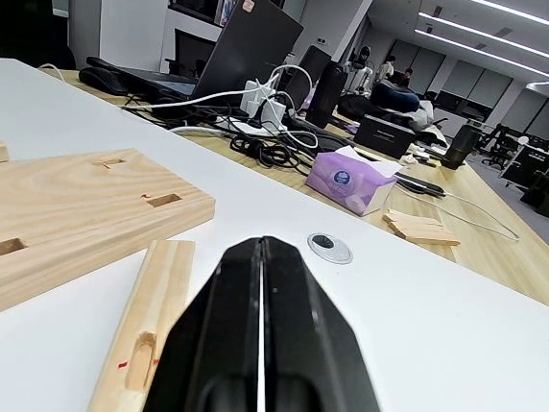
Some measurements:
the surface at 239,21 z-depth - 607 millimetres.
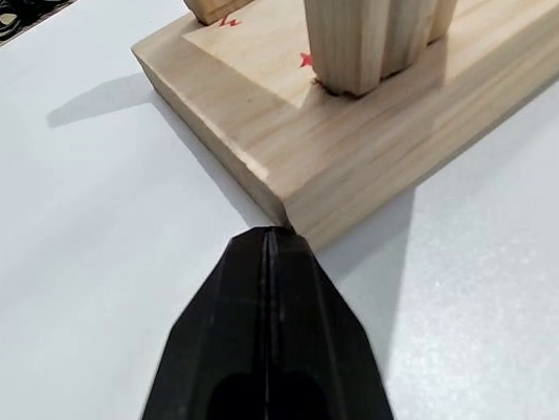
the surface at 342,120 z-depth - 94 millimetres.
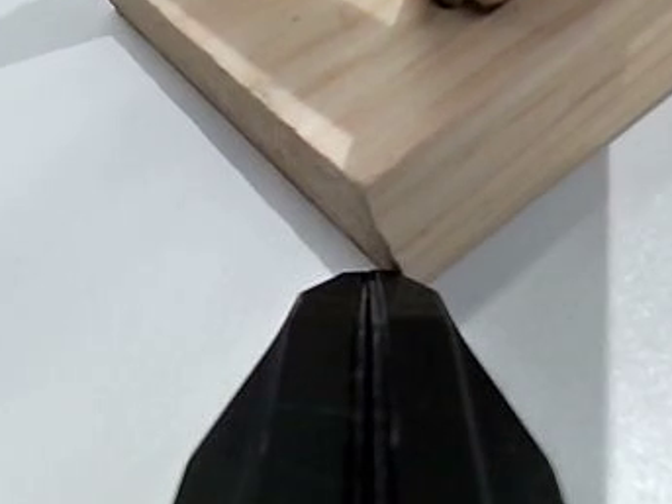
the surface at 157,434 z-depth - 100 millimetres.
